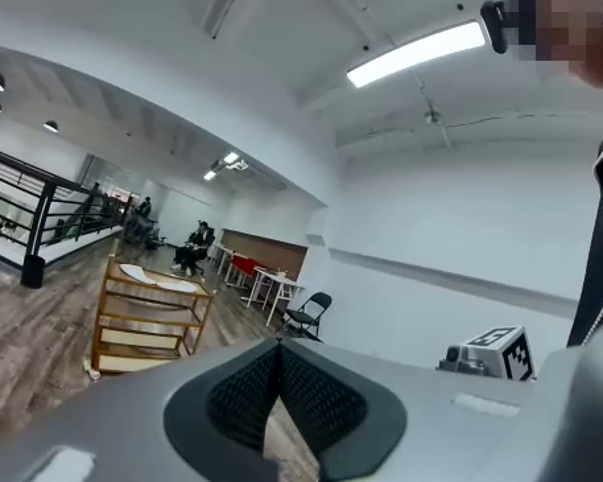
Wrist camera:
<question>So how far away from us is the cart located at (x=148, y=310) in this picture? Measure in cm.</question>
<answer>101.9cm.</answer>
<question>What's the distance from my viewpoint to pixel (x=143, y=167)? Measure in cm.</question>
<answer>521.4cm.</answer>
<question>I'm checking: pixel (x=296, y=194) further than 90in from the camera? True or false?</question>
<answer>True.</answer>
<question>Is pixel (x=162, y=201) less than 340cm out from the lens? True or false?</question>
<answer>False.</answer>
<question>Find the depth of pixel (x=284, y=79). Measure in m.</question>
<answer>2.361m.</answer>
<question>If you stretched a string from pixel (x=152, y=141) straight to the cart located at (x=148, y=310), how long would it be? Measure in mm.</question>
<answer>6964mm.</answer>
